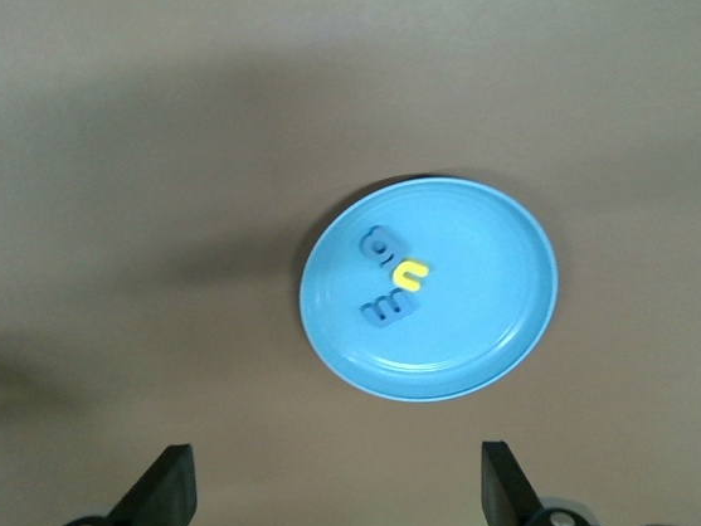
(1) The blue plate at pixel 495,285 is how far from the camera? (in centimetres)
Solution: 38.8 centimetres
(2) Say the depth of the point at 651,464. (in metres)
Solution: 0.484 metres
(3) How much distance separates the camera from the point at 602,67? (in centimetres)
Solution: 32.0 centimetres
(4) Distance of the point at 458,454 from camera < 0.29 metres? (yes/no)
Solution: No
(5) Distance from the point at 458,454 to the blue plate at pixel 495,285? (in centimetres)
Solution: 19.6 centimetres
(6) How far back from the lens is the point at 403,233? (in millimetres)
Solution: 370 millimetres
